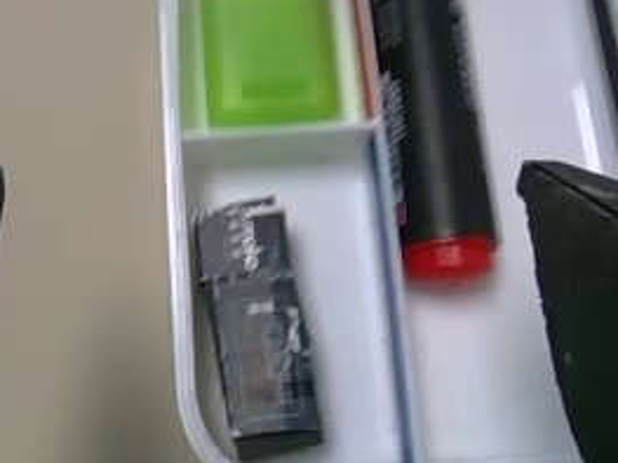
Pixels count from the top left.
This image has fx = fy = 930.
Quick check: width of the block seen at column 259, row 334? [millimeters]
15 millimeters
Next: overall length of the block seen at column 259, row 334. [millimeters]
40 millimeters
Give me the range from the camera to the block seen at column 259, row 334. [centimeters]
15.4 centimeters
